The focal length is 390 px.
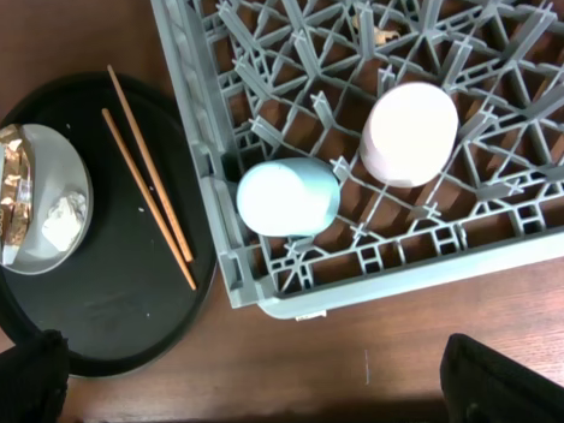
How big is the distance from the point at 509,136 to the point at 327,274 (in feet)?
0.661

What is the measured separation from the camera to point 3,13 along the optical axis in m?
0.508

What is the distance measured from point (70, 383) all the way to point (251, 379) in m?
0.244

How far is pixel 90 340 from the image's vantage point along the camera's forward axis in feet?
1.513

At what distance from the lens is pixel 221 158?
36.0 cm

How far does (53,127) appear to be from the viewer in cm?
47.8

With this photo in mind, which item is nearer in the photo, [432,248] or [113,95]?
[432,248]

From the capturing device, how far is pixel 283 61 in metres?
0.392

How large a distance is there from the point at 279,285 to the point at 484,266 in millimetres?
183

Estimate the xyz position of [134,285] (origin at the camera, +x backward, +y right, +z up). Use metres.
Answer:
(-0.447, -0.174, -0.087)

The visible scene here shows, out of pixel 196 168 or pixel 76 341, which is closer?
pixel 196 168

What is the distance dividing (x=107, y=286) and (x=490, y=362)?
0.457 m

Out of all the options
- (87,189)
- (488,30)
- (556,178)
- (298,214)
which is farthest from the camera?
(87,189)

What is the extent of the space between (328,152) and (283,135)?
0.158 ft

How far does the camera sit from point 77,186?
0.461m

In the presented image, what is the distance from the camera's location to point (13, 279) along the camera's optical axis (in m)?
0.491

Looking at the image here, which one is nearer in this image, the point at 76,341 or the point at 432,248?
the point at 432,248

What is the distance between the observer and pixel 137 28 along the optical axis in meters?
0.456

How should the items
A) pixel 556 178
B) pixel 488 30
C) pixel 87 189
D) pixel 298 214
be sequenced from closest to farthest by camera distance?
pixel 298 214 < pixel 556 178 < pixel 488 30 < pixel 87 189

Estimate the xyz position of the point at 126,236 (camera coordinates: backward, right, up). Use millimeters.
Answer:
(-451, -184, -29)

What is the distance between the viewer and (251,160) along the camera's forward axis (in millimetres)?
404

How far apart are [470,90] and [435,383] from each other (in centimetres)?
26.7

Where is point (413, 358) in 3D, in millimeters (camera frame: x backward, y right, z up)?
(-376, 123, -139)
